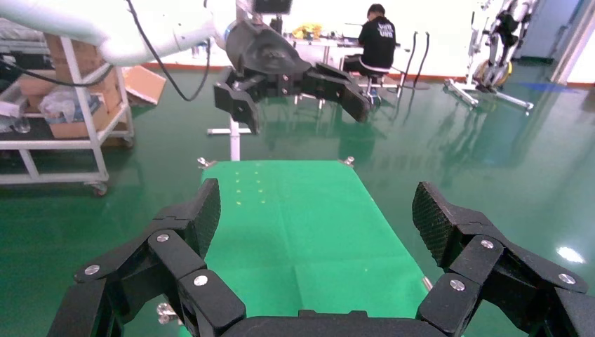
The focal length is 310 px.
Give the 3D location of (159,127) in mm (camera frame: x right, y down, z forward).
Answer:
(-1348, -428, 2937)

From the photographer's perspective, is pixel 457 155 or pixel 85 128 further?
pixel 457 155

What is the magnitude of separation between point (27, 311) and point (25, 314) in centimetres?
1.2

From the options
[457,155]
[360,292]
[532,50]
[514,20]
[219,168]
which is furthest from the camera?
[532,50]

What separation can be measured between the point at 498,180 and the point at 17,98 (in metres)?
3.62

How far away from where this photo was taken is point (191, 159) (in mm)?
2440

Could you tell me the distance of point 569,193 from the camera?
2.52m

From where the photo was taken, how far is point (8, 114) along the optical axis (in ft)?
5.86

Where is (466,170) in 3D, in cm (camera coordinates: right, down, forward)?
(151.0, -0.9, 275.9)

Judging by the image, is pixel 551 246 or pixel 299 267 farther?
pixel 551 246

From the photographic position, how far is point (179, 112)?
3280 millimetres

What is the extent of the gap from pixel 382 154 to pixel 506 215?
1132mm

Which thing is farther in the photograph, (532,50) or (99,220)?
(532,50)

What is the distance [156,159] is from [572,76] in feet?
21.39

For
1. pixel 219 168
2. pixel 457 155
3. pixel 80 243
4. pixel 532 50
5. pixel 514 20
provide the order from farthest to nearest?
pixel 532 50
pixel 514 20
pixel 457 155
pixel 80 243
pixel 219 168

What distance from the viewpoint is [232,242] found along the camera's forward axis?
2.851 ft

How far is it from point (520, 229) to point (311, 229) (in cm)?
194.4

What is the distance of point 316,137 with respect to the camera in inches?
126.70

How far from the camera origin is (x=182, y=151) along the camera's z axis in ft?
8.38

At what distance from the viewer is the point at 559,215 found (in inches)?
89.60

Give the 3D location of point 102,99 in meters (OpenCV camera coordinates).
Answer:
(-1.342, -0.493, 2.062)

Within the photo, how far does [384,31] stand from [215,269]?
328.0 cm

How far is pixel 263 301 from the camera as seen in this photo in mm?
708
